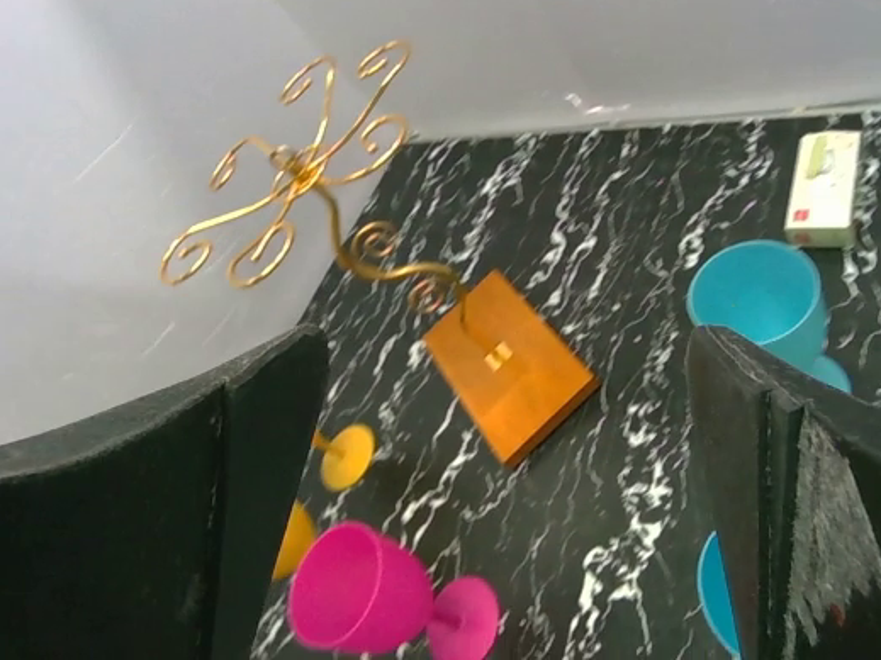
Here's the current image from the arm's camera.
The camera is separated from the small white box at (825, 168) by 24.5 in.
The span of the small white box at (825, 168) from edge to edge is 2.1 in.
